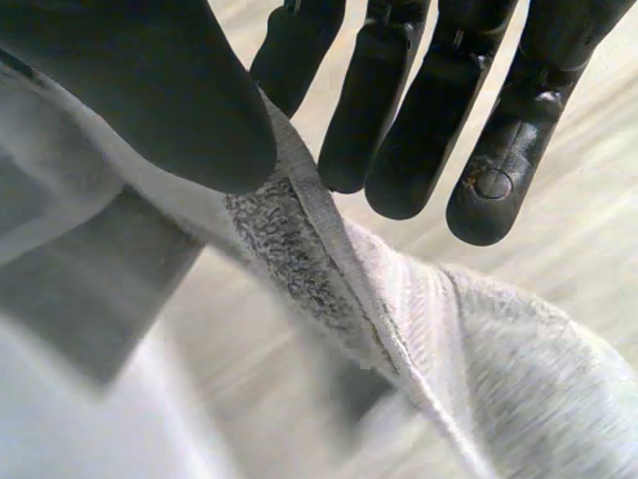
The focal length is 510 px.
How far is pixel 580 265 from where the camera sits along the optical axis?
0.59m

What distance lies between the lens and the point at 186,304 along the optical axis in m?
0.70

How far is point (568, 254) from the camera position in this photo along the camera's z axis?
1.952 feet

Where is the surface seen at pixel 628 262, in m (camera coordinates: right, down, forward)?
(0.355, 0.027, 0.577)

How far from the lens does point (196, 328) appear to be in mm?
687

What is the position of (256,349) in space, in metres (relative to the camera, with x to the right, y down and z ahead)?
(-0.080, 0.141, 0.660)

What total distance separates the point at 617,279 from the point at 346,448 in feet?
1.21

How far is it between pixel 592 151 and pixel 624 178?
0.05m

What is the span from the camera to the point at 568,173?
0.62 meters

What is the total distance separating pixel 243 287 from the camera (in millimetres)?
686

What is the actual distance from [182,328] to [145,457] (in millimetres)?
182

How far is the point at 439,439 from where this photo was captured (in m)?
0.58

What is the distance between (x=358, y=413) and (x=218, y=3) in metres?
0.67

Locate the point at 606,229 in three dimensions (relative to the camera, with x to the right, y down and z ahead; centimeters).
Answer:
(33.9, -1.2, 59.2)

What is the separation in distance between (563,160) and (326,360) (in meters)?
0.39

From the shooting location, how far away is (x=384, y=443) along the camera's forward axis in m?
0.59

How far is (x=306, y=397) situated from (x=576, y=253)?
0.37 meters

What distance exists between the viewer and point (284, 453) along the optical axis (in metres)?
0.62
